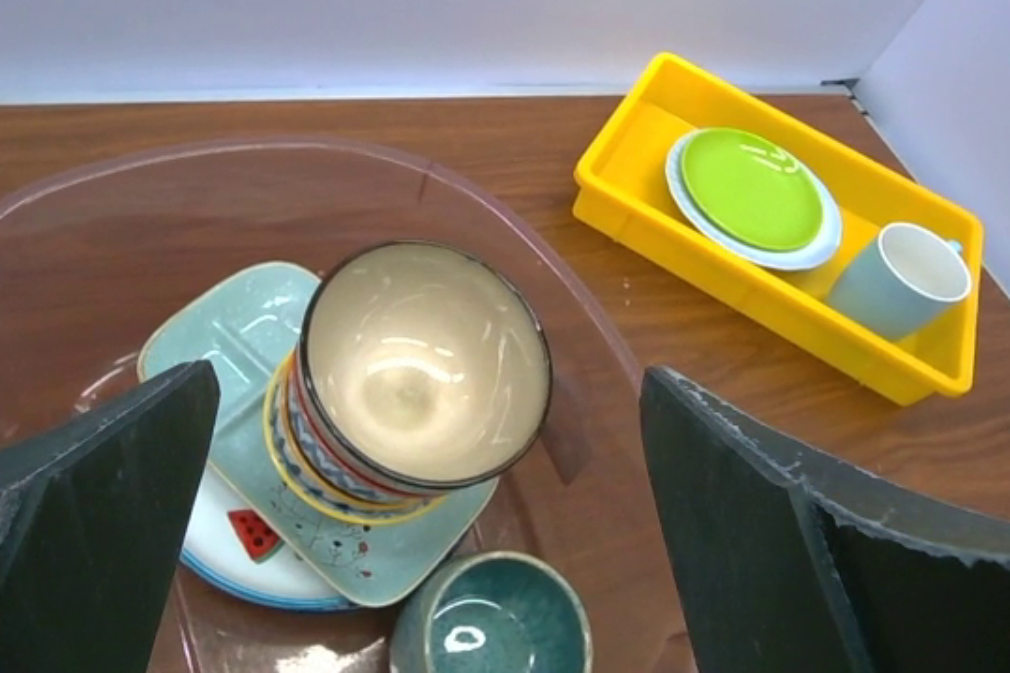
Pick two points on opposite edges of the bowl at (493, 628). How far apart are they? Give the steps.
Physical size ≈ 10.5 cm
Endpoints: (396, 627), (589, 627)
Size in pixels = 589 - 396 = 193 px
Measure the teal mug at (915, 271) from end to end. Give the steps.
Physical size ≈ 10.1 cm
Endpoints: (866, 325), (945, 240)
Size in pixels = √((945 - 866)² + (325 - 240)²) = 116 px
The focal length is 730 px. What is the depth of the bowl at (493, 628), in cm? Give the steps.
Distance = focal length × physical size / size in pixels = 730 × 10.5 / 193 = 39.7 cm
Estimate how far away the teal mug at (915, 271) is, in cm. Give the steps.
Distance = focal length × physical size / size in pixels = 730 × 10.1 / 116 = 63.6 cm
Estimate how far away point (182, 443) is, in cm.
12.9
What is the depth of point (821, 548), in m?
0.08
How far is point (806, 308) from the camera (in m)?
0.61
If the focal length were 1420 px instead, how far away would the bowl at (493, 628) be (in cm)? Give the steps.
Distance = focal length × physical size / size in pixels = 1420 × 10.5 / 193 = 77.3 cm
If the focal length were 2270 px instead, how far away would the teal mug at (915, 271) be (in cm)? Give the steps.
Distance = focal length × physical size / size in pixels = 2270 × 10.1 / 116 = 197.6 cm
